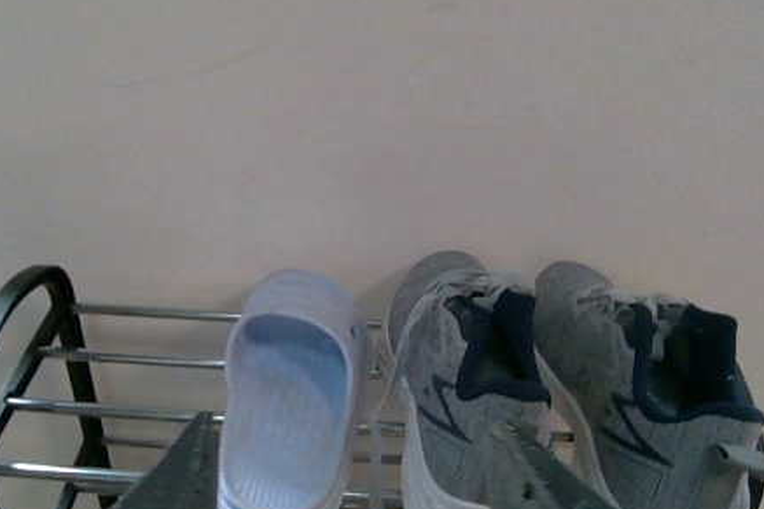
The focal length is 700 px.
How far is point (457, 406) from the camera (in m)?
0.359
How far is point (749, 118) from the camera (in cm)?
49.6
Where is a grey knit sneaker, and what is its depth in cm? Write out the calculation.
Position in the image: (649, 387)
Opposite edges: (575, 448), (749, 395)
Span in the image = √((749 − 575)² + (448 − 395)²) = 182 px
True span ≈ 9.2 cm
Depth = focal length × true span ÷ span in the image = 700 × 9.2 ÷ 182 = 35.4 cm
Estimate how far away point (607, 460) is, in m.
0.368
